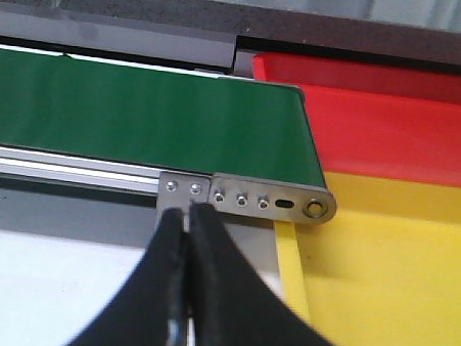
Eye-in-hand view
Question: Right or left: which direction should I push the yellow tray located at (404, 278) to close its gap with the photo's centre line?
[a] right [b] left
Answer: b

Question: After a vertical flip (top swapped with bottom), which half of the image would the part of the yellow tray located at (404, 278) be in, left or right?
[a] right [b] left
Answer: a

